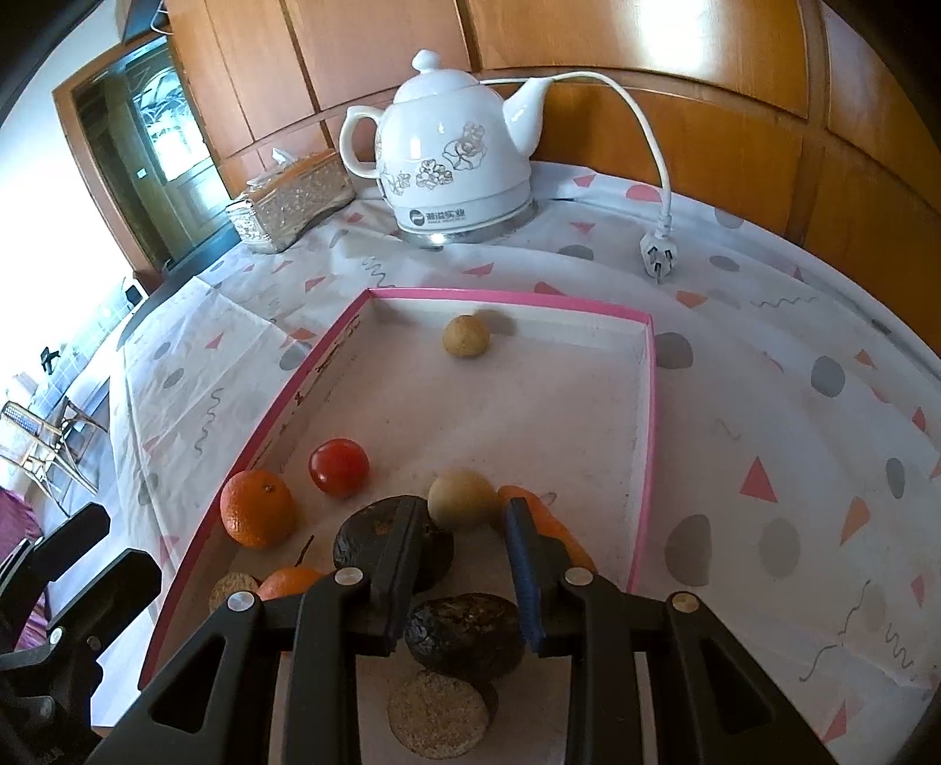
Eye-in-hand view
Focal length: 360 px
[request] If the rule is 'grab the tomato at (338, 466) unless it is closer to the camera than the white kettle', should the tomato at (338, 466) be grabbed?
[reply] no
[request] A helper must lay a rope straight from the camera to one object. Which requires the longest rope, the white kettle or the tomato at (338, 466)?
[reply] the white kettle
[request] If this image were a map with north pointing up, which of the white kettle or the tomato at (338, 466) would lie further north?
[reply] the white kettle
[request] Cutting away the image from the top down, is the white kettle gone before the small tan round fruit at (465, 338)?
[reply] yes
